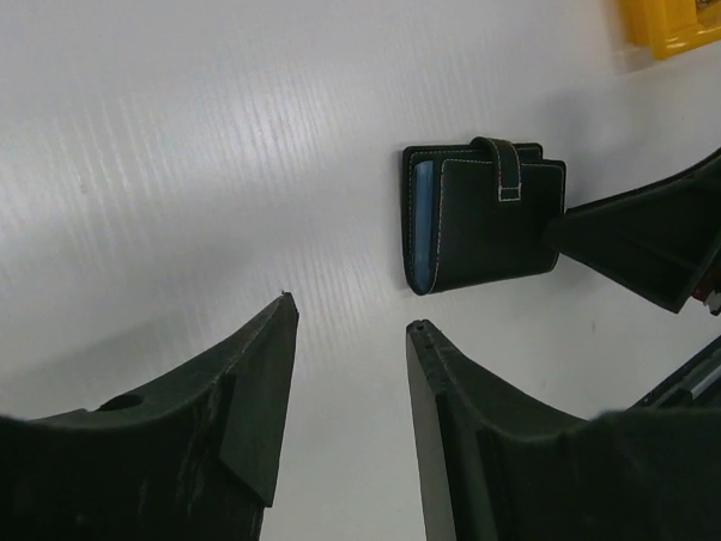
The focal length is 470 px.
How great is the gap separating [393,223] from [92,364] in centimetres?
15.0

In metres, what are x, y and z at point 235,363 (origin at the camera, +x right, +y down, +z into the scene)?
(-0.027, 0.020, 0.100)

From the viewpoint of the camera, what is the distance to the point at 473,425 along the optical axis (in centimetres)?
6.6

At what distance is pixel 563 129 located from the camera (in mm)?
308

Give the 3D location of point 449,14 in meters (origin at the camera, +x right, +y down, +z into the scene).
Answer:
(0.049, -0.140, 0.254)

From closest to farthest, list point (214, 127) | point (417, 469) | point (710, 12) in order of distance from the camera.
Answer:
1. point (214, 127)
2. point (417, 469)
3. point (710, 12)

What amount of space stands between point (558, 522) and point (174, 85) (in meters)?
0.200

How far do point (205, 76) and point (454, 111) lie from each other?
0.442 feet

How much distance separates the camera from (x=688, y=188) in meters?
0.218

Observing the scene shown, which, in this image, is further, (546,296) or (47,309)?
(546,296)

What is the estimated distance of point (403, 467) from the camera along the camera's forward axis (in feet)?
0.868

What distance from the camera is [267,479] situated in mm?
110

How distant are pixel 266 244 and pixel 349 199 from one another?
4.8 centimetres

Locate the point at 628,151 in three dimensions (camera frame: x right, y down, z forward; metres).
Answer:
(0.202, -0.090, 0.346)

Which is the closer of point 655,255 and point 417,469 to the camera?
point 655,255

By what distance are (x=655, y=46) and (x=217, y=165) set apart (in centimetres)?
30.1

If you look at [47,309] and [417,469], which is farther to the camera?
[417,469]

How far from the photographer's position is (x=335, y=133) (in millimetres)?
226

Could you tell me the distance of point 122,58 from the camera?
17.9cm

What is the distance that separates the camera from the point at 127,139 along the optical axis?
0.183 metres

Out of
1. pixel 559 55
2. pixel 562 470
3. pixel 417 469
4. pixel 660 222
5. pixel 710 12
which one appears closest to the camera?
pixel 562 470

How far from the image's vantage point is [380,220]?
0.242 meters

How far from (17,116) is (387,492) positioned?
0.243 metres
